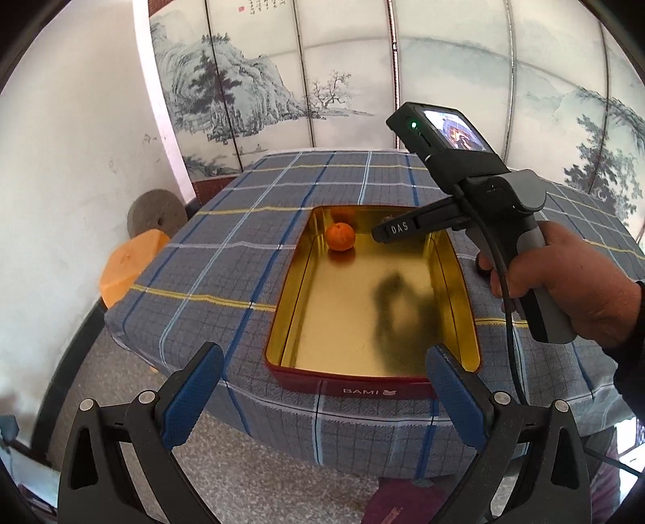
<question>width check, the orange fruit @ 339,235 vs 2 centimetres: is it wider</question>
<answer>Yes</answer>
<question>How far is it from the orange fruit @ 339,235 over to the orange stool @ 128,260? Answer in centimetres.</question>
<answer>80</answer>
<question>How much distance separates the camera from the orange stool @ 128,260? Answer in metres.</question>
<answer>0.68</answer>
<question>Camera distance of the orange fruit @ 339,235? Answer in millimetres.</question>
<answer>320</answer>
